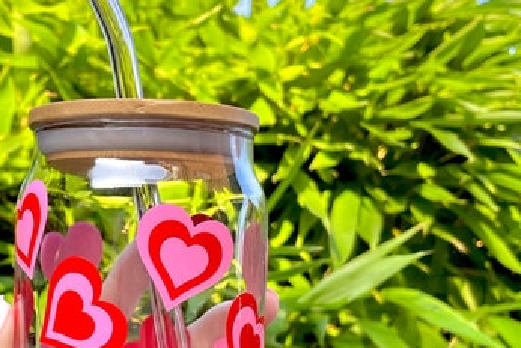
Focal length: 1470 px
- distance from camera to the bent glass straw at x=140, y=196 (centimeters): 41.7
- true distance the surface at x=45, y=21 to the wooden lid at x=143, y=115 (centimeters): 25.9
- range to the wooden lid (centimeters): 38.8
